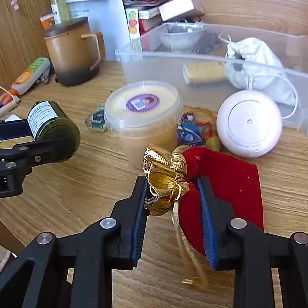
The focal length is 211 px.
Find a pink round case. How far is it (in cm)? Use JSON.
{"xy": [249, 123], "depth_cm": 17.6}
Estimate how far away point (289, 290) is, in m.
0.049
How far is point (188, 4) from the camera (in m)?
0.350
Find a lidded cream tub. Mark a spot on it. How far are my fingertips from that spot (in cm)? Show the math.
Where the fingertips would meet: at (172, 189), depth ≈ 12.9 cm
Lidded cream tub: at (143, 106), depth ≈ 17.4 cm
Forward = object depth - fingertip depth = 17.4 - 12.9 = 4.5 cm
Right of the fingertips ≈ -2.4 cm
Down from the fingertips ≈ -5.7 cm
Distance = sqrt(forward^2 + right^2 + down^2) = sqrt(4.5^2 + (-2.4)^2 + (-5.7)^2) = 7.6 cm
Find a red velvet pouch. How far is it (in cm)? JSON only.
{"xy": [228, 178], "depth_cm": 13.2}
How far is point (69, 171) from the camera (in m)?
0.205
